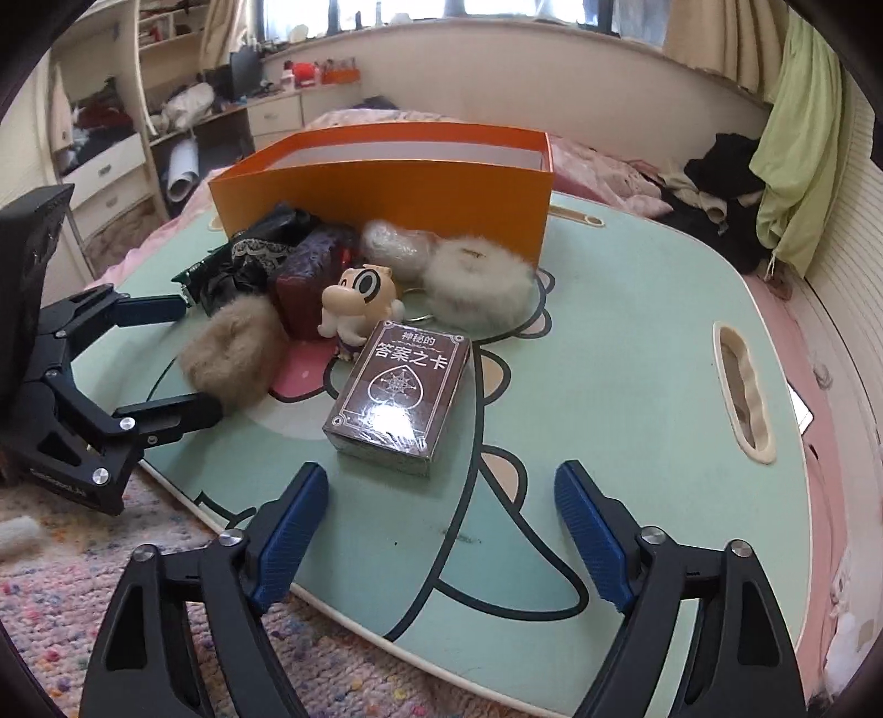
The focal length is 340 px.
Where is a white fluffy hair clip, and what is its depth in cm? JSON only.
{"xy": [476, 285], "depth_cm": 15.0}
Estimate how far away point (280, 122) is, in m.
1.13
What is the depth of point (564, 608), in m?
0.09
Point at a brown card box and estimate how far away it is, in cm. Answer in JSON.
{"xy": [387, 415], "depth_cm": 12.1}
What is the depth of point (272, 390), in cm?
15.0
